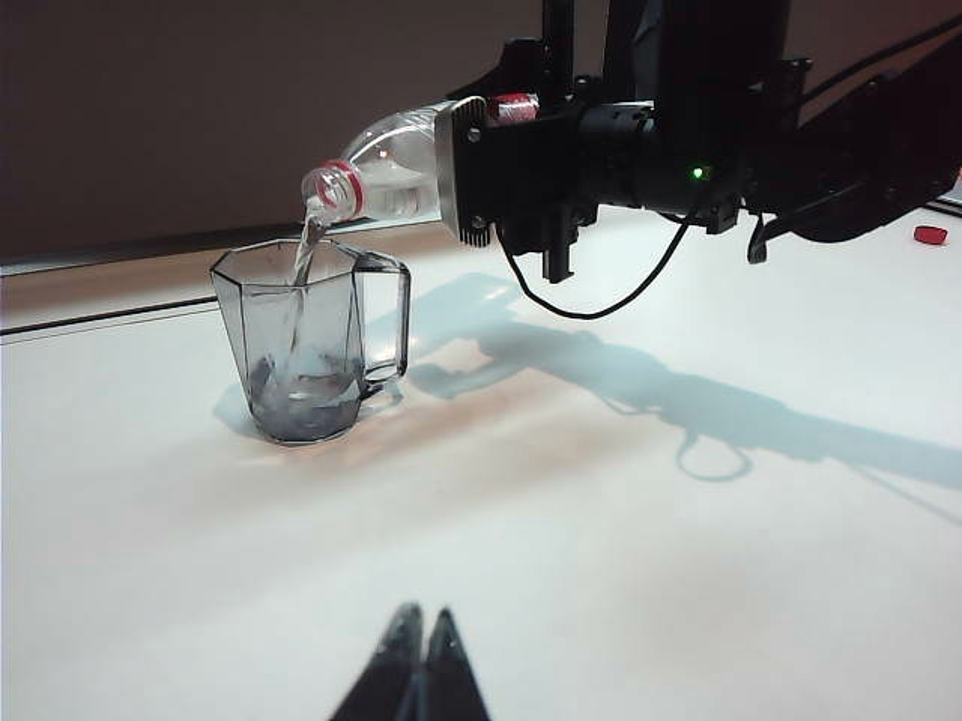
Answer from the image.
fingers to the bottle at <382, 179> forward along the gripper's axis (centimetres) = 31.9
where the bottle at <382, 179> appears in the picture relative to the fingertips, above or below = above
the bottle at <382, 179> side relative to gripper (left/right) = left
